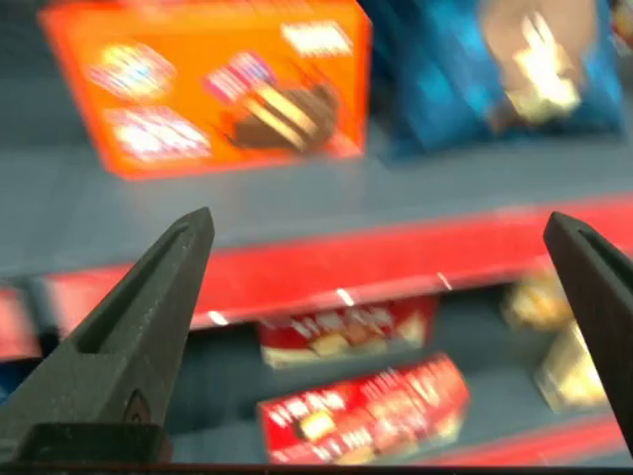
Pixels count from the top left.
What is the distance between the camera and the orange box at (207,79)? Roughly 0.278 meters from the viewpoint.
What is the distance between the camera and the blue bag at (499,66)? Roughly 0.278 meters from the viewpoint.
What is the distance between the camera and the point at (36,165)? Roughly 0.323 meters from the viewpoint.
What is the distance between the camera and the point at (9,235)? Roughly 0.266 meters from the viewpoint.
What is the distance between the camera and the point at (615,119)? Roughly 0.310 meters from the viewpoint.
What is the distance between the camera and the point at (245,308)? Roughly 0.265 meters from the viewpoint.
